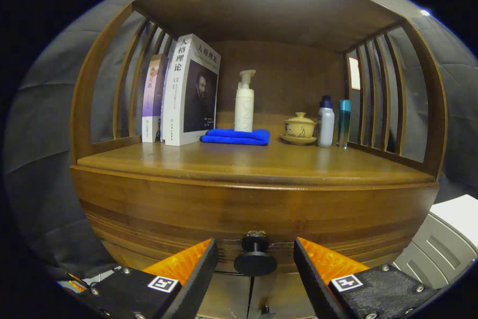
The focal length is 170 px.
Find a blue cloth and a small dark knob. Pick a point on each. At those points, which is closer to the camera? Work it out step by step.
Blue cloth: at (219, 135), depth: about 34.4 cm
Small dark knob: at (255, 263), depth: about 12.4 cm
Compare the depths: 12.4 < 34.4
Closer to the camera: small dark knob
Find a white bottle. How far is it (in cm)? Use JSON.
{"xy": [245, 93], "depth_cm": 35.5}
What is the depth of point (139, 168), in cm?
14.7
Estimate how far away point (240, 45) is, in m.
0.401
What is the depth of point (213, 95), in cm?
39.2
